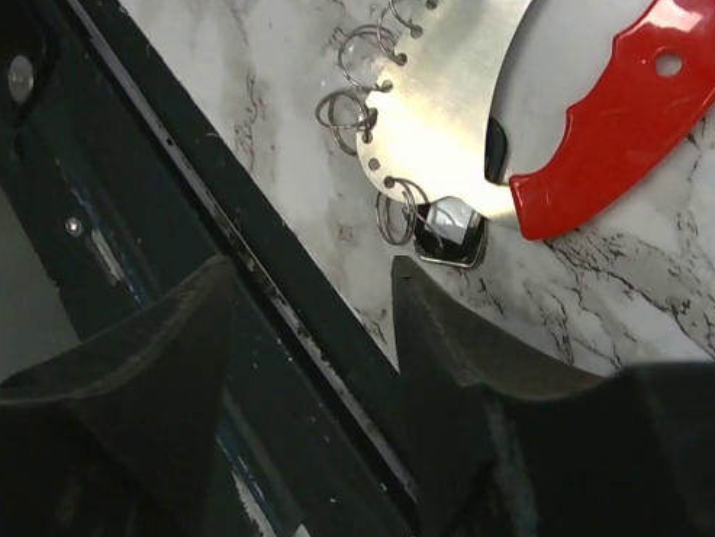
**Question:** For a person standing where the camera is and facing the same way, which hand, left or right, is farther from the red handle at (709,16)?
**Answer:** left

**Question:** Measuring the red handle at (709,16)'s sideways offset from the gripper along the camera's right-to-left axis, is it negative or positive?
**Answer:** negative

